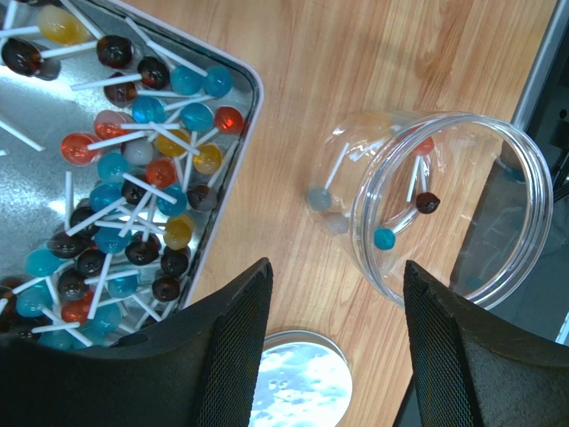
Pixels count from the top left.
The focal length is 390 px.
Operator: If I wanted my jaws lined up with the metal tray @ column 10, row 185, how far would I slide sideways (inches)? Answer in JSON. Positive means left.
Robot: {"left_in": 6.1}
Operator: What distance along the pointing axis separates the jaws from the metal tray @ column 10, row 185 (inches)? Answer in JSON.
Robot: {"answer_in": 1.7}
